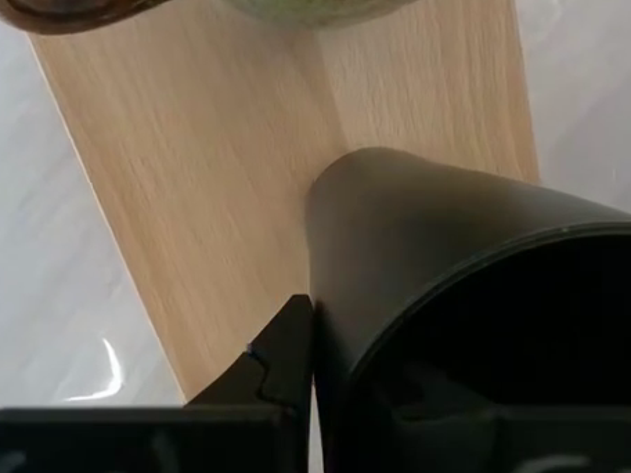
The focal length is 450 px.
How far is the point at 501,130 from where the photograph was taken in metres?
0.27

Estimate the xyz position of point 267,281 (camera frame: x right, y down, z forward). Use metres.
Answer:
(-0.027, 0.025, 0.248)

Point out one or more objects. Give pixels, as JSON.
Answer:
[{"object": "small black cup", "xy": [478, 302]}, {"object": "outer wall", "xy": [346, 280]}]

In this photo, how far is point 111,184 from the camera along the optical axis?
215 mm

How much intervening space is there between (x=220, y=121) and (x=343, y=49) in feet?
0.24

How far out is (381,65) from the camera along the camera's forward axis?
0.788ft

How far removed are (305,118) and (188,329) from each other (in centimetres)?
13.0

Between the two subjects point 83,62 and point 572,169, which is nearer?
point 83,62

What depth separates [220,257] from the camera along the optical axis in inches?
9.37

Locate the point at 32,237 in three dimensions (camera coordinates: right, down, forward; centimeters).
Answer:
(-16.6, 0.0, 24.8)

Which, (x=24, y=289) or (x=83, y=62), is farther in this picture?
(x=24, y=289)

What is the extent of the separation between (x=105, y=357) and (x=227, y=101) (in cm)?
17.6

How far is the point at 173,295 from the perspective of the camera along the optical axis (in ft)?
0.77

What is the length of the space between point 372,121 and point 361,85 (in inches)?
0.77

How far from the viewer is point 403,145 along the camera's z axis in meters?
0.25

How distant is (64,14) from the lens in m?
0.11

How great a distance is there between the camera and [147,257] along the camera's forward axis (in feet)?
0.74
